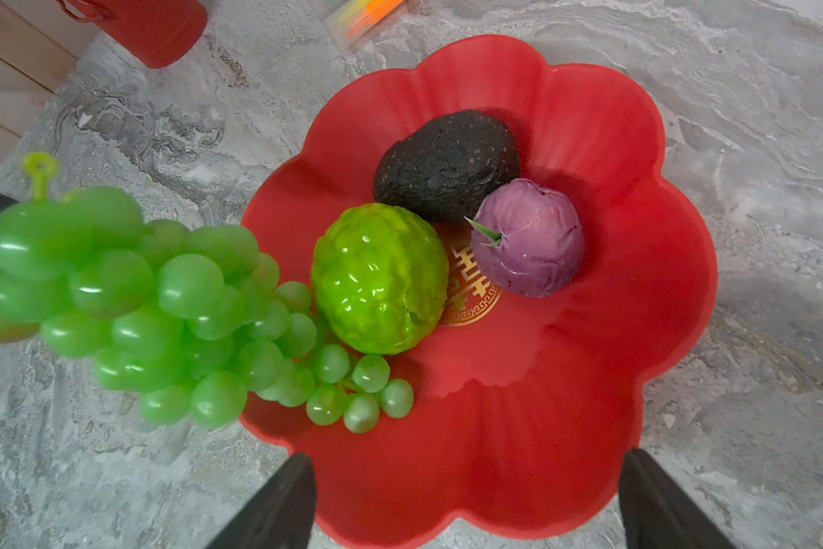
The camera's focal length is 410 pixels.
**Question:** Seen from the camera, in which direction would pushing the small purple fruit located at (525, 239) sideways first bring it nearer to the bumpy lime-green fruit located at (377, 274): right or left?
**Answer:** Left.

**Question:** Trading the positions of the bumpy lime-green fruit located at (377, 274) and the small purple fruit located at (525, 239), which of them, the small purple fruit located at (525, 239) or the bumpy lime-green fruit located at (377, 274), moves to the left?
**Answer:** The small purple fruit.

